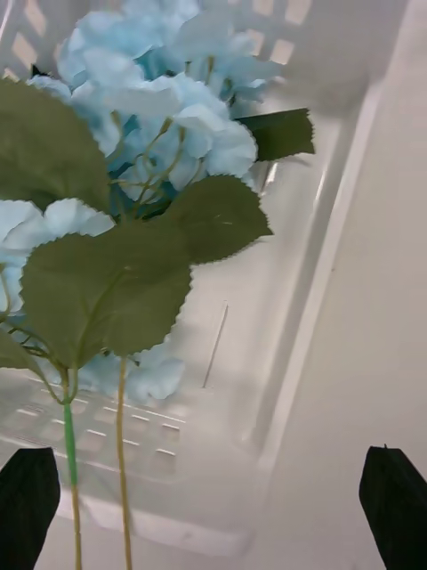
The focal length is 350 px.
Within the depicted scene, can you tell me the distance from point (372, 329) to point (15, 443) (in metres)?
0.292

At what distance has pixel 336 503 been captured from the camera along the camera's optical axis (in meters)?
0.315

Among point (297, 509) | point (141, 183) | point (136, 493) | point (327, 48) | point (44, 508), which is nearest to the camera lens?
point (44, 508)

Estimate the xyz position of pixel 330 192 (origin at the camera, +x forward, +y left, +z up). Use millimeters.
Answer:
(298, -102, 79)

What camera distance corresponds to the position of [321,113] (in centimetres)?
30.9

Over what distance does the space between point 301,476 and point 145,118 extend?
1.034ft

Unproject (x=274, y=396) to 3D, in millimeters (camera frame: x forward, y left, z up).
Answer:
(286, -52, -92)

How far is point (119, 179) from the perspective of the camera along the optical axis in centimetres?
21.9

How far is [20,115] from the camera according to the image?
17.5 cm

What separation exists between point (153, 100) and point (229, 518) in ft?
0.768

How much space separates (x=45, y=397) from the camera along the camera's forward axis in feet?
0.872

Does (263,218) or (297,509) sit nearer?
(263,218)

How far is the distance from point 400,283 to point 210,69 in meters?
0.244

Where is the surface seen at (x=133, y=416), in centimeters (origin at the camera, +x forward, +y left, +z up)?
(28.4, 6.3, -10.7)

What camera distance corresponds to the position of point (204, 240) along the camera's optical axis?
27.1 cm

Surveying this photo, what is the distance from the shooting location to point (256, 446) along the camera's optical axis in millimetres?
286

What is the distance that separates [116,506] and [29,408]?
100 mm

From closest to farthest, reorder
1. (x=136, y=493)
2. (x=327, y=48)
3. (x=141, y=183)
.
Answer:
1. (x=136, y=493)
2. (x=141, y=183)
3. (x=327, y=48)

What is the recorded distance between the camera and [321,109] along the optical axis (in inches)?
12.18

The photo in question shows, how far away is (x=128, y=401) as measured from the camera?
0.295 meters

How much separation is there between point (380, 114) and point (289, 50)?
108 mm

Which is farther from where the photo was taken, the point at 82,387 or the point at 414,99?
the point at 414,99

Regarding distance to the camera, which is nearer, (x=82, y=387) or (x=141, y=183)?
(x=141, y=183)
